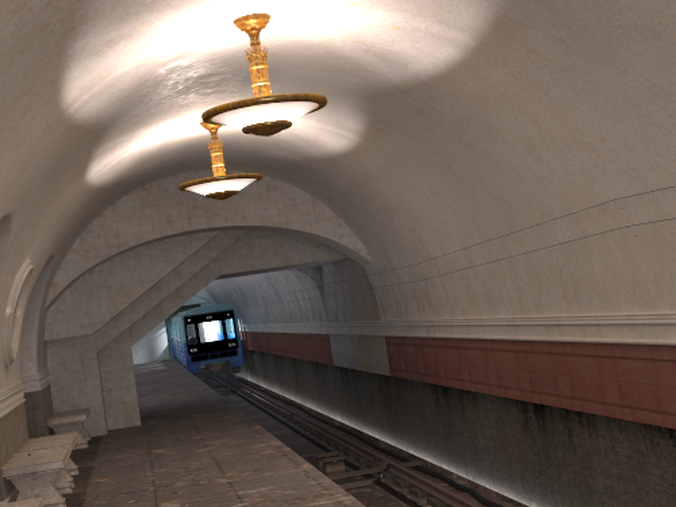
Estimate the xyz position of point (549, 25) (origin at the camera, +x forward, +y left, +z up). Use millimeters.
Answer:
(8309, -1468, 1587)

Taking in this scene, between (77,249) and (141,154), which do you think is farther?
(77,249)

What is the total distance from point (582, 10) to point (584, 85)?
1.08m

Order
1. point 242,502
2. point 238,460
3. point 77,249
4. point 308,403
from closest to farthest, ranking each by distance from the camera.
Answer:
point 242,502, point 238,460, point 77,249, point 308,403

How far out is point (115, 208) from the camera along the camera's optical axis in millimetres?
18681

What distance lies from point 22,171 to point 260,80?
2145mm

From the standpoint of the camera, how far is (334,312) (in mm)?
24782

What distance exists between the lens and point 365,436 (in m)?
23.4

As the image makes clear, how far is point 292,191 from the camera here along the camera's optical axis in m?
19.2

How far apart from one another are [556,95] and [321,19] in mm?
1993

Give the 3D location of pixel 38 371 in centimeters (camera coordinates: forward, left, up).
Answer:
(1799, 450, -177)

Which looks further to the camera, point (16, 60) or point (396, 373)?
point (396, 373)

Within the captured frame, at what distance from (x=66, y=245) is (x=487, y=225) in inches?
285

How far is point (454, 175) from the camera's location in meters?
12.9

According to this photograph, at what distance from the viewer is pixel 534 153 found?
10.6 meters

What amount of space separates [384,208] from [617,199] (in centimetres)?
708

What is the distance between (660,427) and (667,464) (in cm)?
30

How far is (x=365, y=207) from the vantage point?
56.7ft

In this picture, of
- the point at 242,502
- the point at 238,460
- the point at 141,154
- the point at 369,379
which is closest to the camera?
the point at 242,502

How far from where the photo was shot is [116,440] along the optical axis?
18775 mm

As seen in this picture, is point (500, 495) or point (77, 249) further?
point (77, 249)

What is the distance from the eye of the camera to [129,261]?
19.5 metres

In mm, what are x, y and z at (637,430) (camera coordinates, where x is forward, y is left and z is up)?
(10642, -2626, -1551)
